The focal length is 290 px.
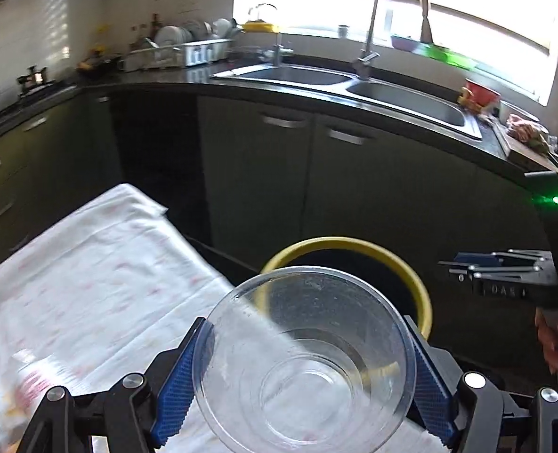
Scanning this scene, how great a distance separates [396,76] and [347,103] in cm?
54.1

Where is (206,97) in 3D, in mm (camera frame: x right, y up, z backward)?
(-225, 395, -802)

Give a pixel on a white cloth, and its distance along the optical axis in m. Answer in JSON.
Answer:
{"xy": [90, 288], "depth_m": 0.291}

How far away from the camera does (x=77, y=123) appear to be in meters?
1.17

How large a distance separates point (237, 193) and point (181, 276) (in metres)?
0.68

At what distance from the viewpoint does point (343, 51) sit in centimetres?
102.7

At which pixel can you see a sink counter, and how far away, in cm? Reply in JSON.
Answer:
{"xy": [405, 99], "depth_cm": 85.6}

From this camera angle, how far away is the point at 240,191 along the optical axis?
3.127 feet

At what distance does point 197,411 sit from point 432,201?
64.7cm

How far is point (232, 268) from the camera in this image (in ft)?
3.86

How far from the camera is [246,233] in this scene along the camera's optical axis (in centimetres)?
106.0

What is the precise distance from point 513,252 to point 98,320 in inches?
17.69

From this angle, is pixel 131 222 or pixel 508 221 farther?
pixel 508 221

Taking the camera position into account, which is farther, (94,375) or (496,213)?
(496,213)

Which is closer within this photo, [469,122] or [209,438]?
[209,438]

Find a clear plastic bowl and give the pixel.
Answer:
[302,382]

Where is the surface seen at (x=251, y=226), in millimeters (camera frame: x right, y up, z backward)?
(-98, 2, -1022)

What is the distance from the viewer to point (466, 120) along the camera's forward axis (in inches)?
26.41

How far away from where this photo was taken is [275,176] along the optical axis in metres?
0.84

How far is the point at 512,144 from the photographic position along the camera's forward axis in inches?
19.54

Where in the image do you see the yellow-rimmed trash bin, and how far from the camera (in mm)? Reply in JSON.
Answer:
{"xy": [415, 290], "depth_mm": 367}
